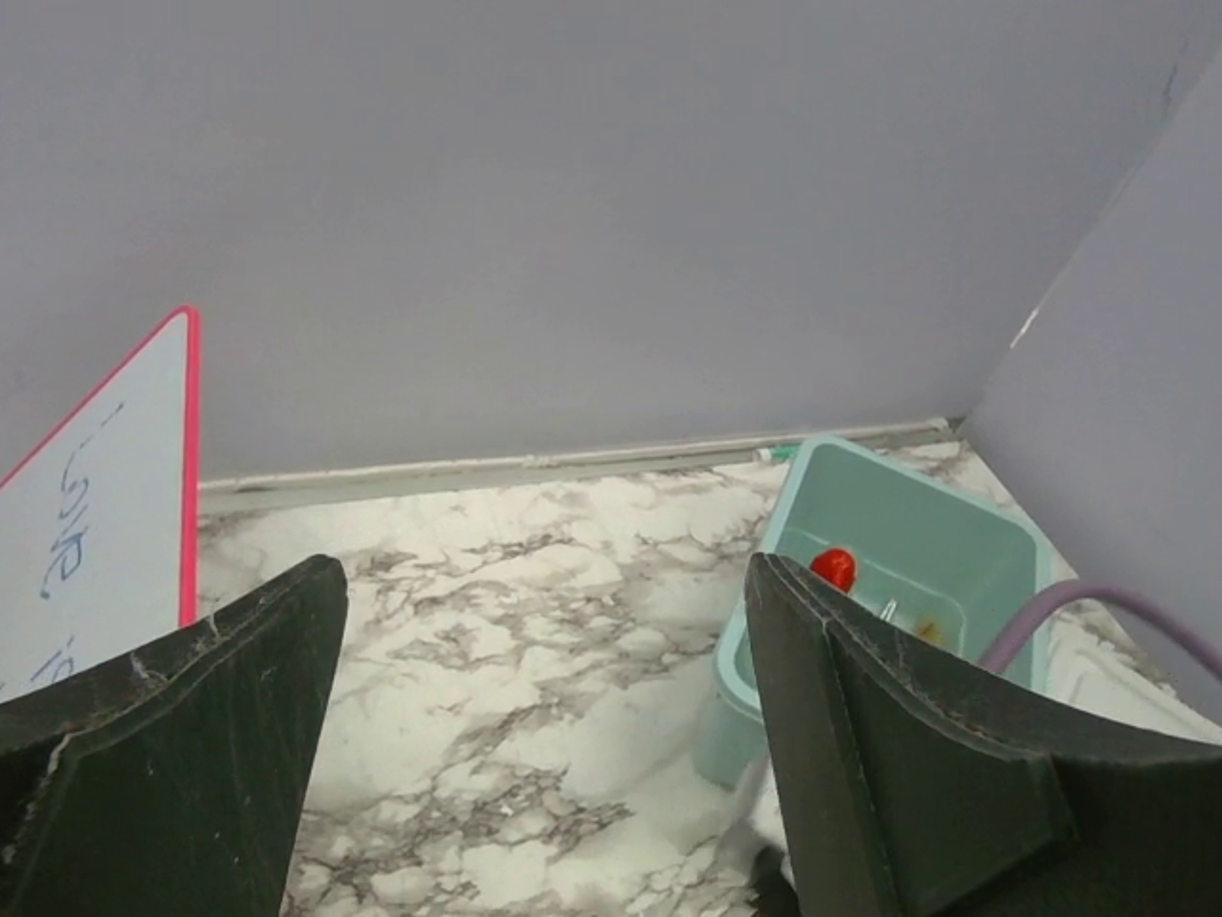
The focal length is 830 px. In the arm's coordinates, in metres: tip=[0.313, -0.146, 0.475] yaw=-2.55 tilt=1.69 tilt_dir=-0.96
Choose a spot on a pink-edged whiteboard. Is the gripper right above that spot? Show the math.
Pink-edged whiteboard: at (62, 568)
Spot straight below the gripper: below the picture
Error right in the picture ≈ -0.234 m
Error up in the picture ≈ 0.211 m
Picture right, in the arm's axes = (cos(yaw), sin(yaw)) = (cos(-2.55), sin(-2.55)) = (-0.830, -0.558)
Picture up, in the arm's axes = (-sin(yaw), cos(yaw)) = (0.558, -0.830)
Move = error right * picture right + error up * picture up = -0.234 * (-0.830, -0.558) + 0.211 * (0.558, -0.830) = (0.312, -0.045) m
New position = tip + move = (0.313, -0.146) + (0.312, -0.045) = (0.625, -0.191) m
Distance to move = sqrt(0.312^2 + (-0.045)^2) = 0.315 m
Lined up (within 0.02 m)? 0.315 >= 0.02, so no
